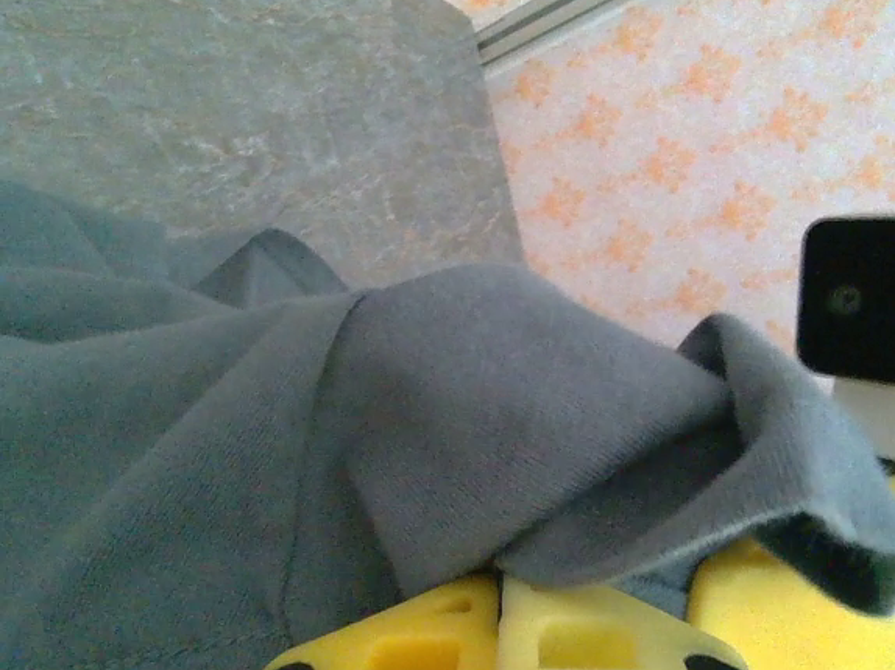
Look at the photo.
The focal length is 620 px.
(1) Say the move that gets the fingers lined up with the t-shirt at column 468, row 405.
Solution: 5 mm left and 28 mm up should do it.
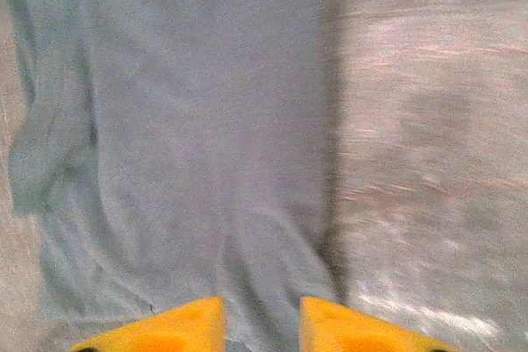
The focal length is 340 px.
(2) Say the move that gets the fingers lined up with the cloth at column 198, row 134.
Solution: 38 mm left and 10 mm up should do it.
